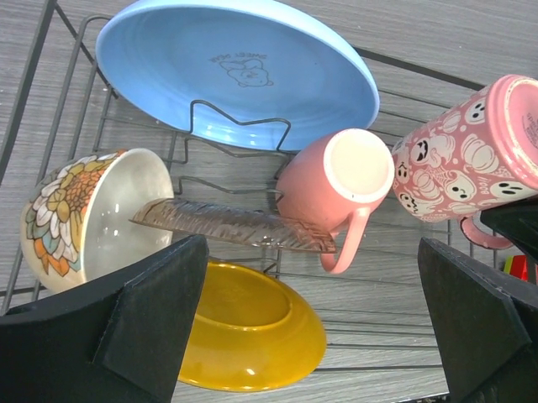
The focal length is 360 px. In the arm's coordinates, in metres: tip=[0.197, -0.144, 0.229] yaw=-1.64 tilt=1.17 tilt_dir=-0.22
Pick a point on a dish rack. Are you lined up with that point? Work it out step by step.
Dish rack: at (381, 336)
Spot straight below the gripper: (246, 274)
Offset right in the image ~ 0.151 m
Offset up in the image ~ -0.056 m
Image right, in the arm's axes = (cos(yaw), sin(yaw)) = (cos(-1.64), sin(-1.64)) = (-0.069, -0.998)
Image up, in the arm's axes = (-sin(yaw), cos(yaw)) = (0.998, -0.069)
Move = offset right * image right + offset up * image up = 0.151 * (-0.069, -0.998) + (-0.056) * (0.998, -0.069) = (-0.066, -0.147) m
New position = tip + move = (0.197, -0.144) + (-0.066, -0.147) = (0.131, -0.291) m
Distance to move = sqrt((-0.066)**2 + (-0.147)**2) = 0.161 m
Lined up (within 0.02 m)? 0.161 >= 0.02, so no
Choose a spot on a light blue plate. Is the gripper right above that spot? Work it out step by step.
Light blue plate: at (245, 54)
Spot straight below the gripper: (246, 274)
Offset right in the image ~ -0.021 m
Offset up in the image ~ 0.147 m
Image right, in the arm's axes = (cos(yaw), sin(yaw)) = (cos(-1.64), sin(-1.64)) = (-0.069, -0.998)
Image up, in the arm's axes = (-sin(yaw), cos(yaw)) = (0.998, -0.069)
Move = offset right * image right + offset up * image up = -0.021 * (-0.069, -0.998) + 0.147 * (0.998, -0.069) = (0.148, 0.011) m
New position = tip + move = (0.197, -0.144) + (0.148, 0.011) = (0.345, -0.133) m
Distance to move = sqrt(0.148**2 + 0.011**2) = 0.148 m
Lined up (within 0.02 m)? 0.148 >= 0.02, so no
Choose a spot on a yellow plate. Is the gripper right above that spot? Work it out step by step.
Yellow plate: at (256, 344)
Spot straight below the gripper: (246, 274)
Offset right in the image ~ -0.003 m
Offset up in the image ~ -0.046 m
Image right, in the arm's axes = (cos(yaw), sin(yaw)) = (cos(-1.64), sin(-1.64)) = (-0.069, -0.998)
Image up, in the arm's axes = (-sin(yaw), cos(yaw)) = (0.998, -0.069)
Move = offset right * image right + offset up * image up = -0.003 * (-0.069, -0.998) + (-0.046) * (0.998, -0.069) = (-0.046, 0.006) m
New position = tip + move = (0.197, -0.144) + (-0.046, 0.006) = (0.151, -0.138) m
Distance to move = sqrt((-0.046)**2 + 0.006**2) = 0.046 m
Lined up (within 0.02 m)? 0.046 >= 0.02, so no
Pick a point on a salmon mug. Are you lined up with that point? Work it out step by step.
Salmon mug: at (336, 178)
Spot straight below the gripper: (246, 274)
Offset right in the image ~ 0.049 m
Offset up in the image ~ 0.065 m
Image right, in the arm's axes = (cos(yaw), sin(yaw)) = (cos(-1.64), sin(-1.64)) = (-0.069, -0.998)
Image up, in the arm's axes = (-sin(yaw), cos(yaw)) = (0.998, -0.069)
Move = offset right * image right + offset up * image up = 0.049 * (-0.069, -0.998) + 0.065 * (0.998, -0.069) = (0.061, -0.053) m
New position = tip + move = (0.197, -0.144) + (0.061, -0.053) = (0.258, -0.197) m
Distance to move = sqrt(0.061**2 + (-0.053)**2) = 0.081 m
Lined up (within 0.02 m)? 0.081 >= 0.02, so no
